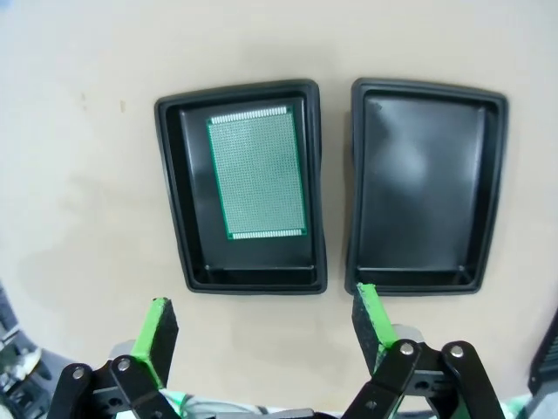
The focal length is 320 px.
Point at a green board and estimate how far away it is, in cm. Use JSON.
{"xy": [255, 150], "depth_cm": 27.9}
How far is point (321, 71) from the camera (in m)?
0.249
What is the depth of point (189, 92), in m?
0.243
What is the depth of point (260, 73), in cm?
25.7
